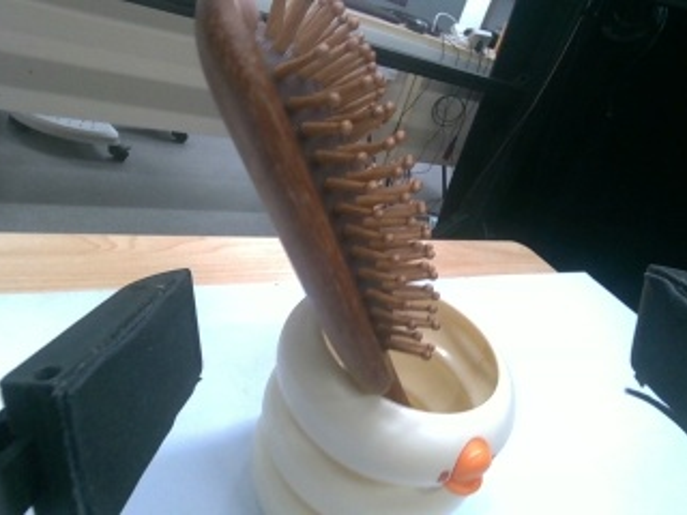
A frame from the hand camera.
<question>How far is the brush seen at (320,183) from where the picture was taken? (Unit: centimeters) Return JSON.</question>
<answer>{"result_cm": 11}</answer>
<question>Between the surface at (67,134) and the cup seen at (385,428), which is nearer the lens? Return JSON.</question>
<answer>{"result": "cup seen at (385,428)"}</answer>
<question>How far off is the surface at (5,39) from whoever took this picture? (Unit: centimeters) Return JSON.</question>
<answer>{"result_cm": 106}</answer>
